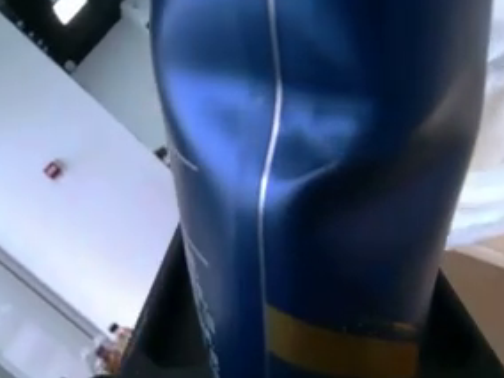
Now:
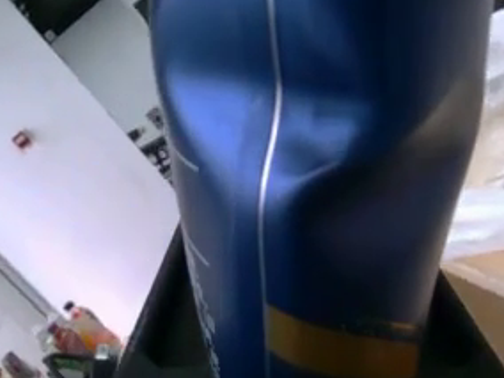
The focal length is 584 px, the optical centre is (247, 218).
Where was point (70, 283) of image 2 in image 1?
[113, 305]
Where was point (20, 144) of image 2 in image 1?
[51, 175]
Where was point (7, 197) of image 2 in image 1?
[45, 228]
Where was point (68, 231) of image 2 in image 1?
[107, 254]
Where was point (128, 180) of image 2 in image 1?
[159, 197]
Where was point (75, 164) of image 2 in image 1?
[106, 187]
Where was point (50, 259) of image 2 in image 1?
[93, 284]
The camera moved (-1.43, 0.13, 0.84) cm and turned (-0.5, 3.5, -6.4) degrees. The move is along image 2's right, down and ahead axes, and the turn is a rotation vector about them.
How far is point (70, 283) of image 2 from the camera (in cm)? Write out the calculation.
In image 1: (113, 305)
Lens distortion: small
Corrected for the turn = (113, 305) rotated by (0.5, -3.5, 6.4) degrees = (66, 283)
Parallax in x = 66 - 70 = -4 px, too small to triangulate
Depth by eye ≈ 373.9 cm
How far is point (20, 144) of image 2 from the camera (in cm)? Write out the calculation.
In image 1: (51, 175)
Lens distortion: small
Corrected for the turn = (51, 175) rotated by (0.5, -3.5, 6.4) degrees = (17, 145)
Parallax in x = 17 - 20 = -3 px, too small to triangulate
Depth by eye ≈ 354.3 cm
